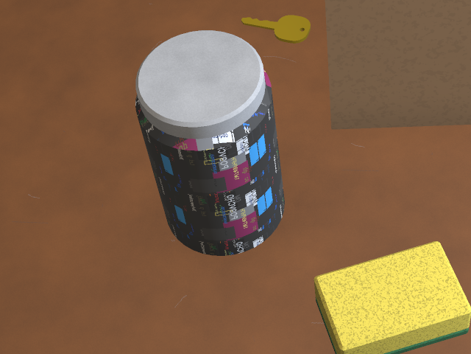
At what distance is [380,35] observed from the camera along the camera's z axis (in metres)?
0.684

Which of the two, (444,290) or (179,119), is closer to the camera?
(179,119)

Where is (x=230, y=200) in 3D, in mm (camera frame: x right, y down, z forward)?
(-3, 15, 653)

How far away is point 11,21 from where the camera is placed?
87.4 centimetres

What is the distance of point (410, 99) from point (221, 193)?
17.6 centimetres

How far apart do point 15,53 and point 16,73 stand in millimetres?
23

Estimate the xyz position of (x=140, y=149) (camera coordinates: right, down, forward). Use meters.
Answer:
(-0.072, -0.021, 0.775)

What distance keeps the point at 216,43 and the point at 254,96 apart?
0.050 metres

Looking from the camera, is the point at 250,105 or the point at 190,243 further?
the point at 190,243

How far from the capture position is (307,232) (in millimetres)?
714

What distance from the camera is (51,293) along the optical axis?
27.81 inches

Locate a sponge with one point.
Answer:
(393, 302)

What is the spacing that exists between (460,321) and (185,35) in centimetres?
24.8

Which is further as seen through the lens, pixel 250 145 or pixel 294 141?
pixel 294 141

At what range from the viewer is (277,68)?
809 mm

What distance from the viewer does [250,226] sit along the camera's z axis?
2.239 ft

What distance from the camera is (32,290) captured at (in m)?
0.709

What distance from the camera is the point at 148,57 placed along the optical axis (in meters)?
0.631
